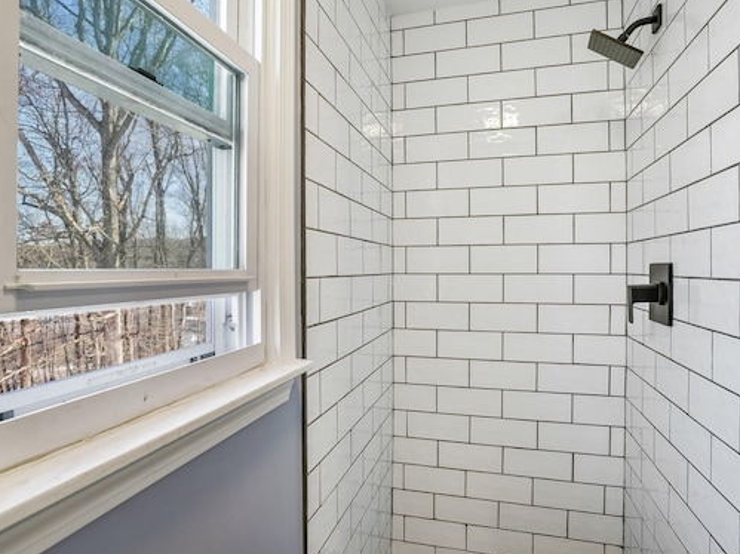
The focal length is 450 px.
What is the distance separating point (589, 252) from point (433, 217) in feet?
1.92

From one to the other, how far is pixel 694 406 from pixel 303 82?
1178 millimetres

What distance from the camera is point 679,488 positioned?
1185mm

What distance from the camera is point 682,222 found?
1.16 meters

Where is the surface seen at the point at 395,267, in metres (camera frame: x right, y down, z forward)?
(0.10, -0.04, 1.88)

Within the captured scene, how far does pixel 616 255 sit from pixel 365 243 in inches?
36.6

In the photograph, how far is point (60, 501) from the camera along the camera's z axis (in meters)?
0.43

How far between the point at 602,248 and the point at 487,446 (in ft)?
2.86

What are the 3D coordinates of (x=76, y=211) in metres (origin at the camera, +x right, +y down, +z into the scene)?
(-0.37, -0.08, 0.54)

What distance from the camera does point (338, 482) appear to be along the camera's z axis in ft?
4.21

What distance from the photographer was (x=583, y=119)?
1706 mm

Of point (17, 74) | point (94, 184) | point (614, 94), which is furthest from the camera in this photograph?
point (614, 94)

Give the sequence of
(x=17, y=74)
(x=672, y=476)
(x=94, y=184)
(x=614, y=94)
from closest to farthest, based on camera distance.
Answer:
(x=17, y=74) < (x=94, y=184) < (x=672, y=476) < (x=614, y=94)

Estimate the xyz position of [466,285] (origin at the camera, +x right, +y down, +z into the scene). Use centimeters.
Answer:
(38, 3, 181)

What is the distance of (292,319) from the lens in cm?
98

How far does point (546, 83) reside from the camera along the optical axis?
1731 mm

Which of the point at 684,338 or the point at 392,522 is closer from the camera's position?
the point at 684,338

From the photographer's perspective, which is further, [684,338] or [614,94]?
[614,94]

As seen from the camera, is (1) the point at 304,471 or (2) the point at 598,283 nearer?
(1) the point at 304,471

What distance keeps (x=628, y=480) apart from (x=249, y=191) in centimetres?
166

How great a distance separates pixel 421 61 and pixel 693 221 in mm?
1178

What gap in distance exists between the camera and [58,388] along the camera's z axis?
531mm

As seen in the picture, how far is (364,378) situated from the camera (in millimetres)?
1505
